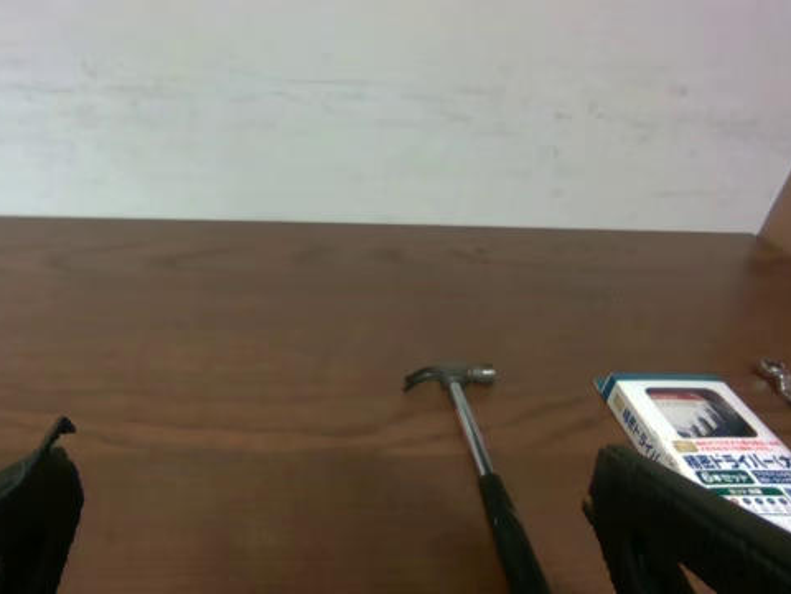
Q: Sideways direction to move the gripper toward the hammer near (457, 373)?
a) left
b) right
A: b)
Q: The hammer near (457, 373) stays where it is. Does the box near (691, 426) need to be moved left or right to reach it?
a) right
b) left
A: b)
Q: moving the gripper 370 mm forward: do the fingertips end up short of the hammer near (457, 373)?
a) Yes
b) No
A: b)
